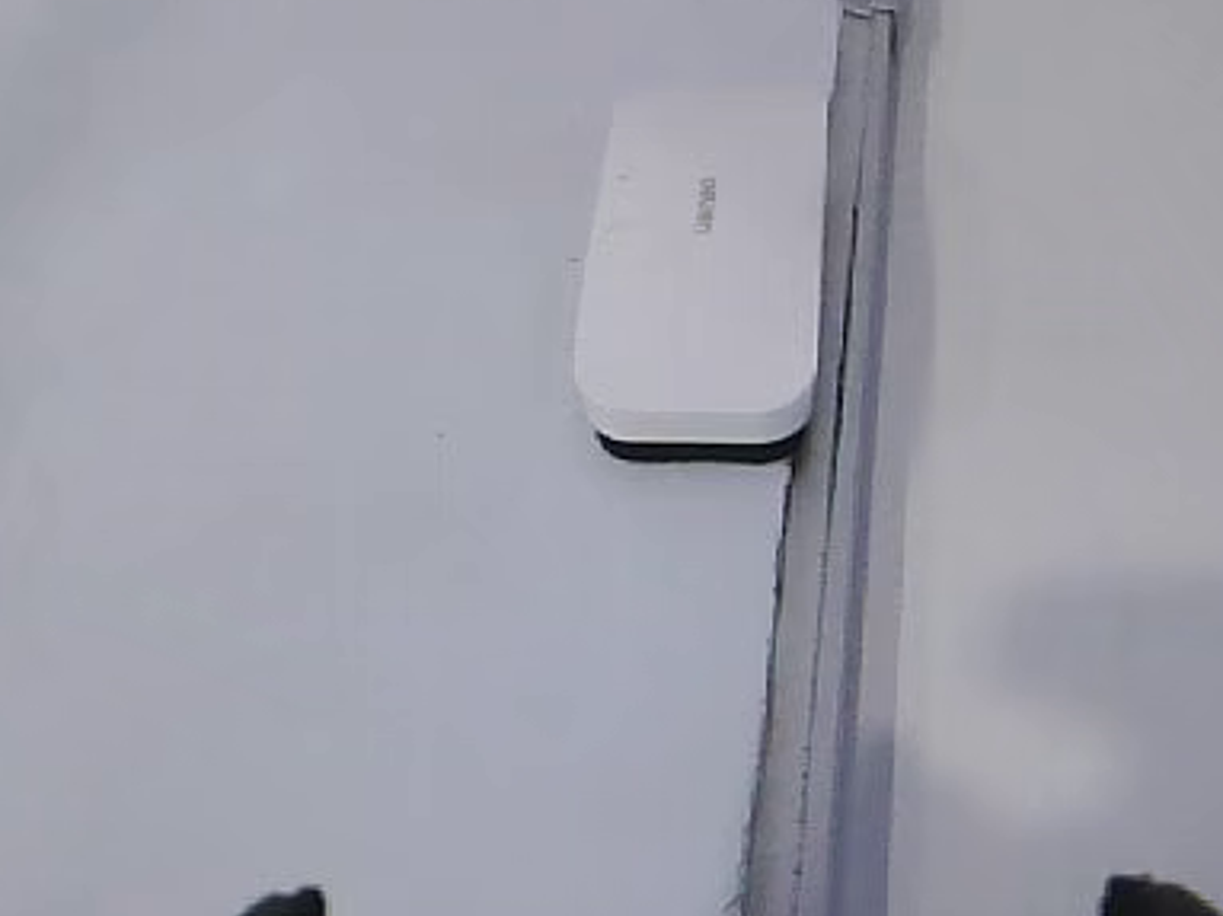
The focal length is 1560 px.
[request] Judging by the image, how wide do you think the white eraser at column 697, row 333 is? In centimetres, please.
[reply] 6.1
